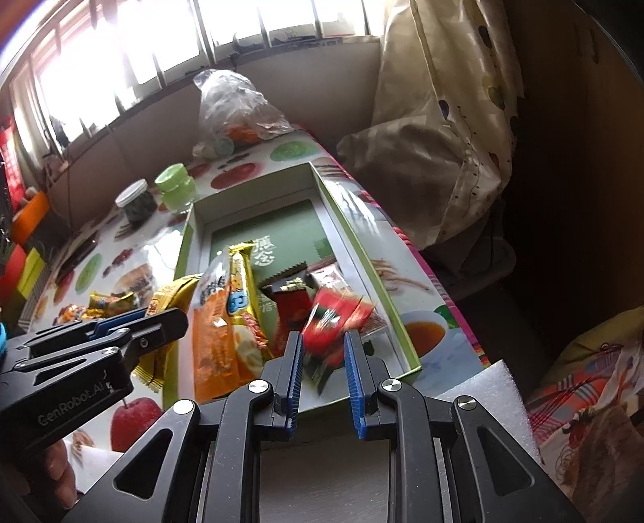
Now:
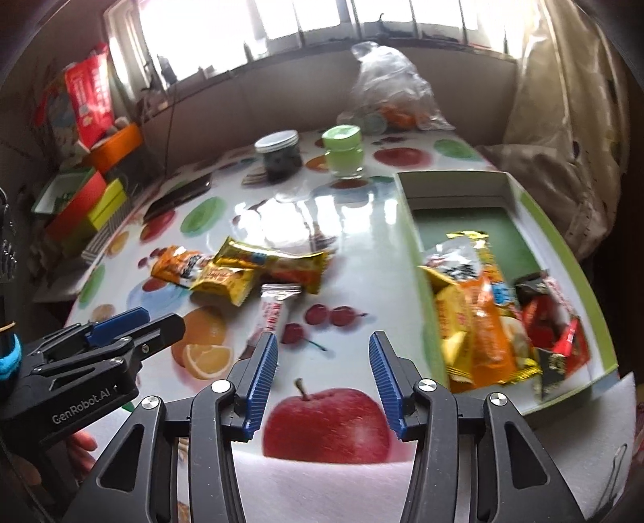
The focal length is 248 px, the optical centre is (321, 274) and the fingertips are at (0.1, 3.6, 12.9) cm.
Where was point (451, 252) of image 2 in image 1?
[216, 267]
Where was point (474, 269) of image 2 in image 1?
[225, 280]
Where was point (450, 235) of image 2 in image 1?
[222, 250]
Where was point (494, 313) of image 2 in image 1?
[229, 322]
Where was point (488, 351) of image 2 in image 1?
[221, 359]
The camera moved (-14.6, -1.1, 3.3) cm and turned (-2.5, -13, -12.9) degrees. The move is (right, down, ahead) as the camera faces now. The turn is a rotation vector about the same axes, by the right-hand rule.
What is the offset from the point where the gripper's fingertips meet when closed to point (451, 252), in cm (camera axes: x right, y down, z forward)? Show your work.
Match in image 1: (216, 267)
Lens distortion: too large to triangulate
Estimated depth ≈ 18.2 cm
Right of the camera ≈ 10.6 cm
Down from the camera ≈ -1.8 cm
From the fingertips = (right, down, depth) - fingertips = (10.6, -1.8, 18.2) - (0.1, 3.6, 12.9) = (10.5, -5.4, 5.3) cm
Between the fingers? no
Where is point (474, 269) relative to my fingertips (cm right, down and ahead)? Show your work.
Match in image 1: (225, 280)
Lens distortion: too large to triangulate
Estimated depth ≈ 16.1 cm
Right of the camera ≈ 11.6 cm
Down from the camera ≈ -0.4 cm
From the fingertips = (right, down, depth) - fingertips = (11.6, -0.4, 16.1) - (0.1, 3.6, 12.9) = (11.5, -4.0, 3.2) cm
Between the fingers? no
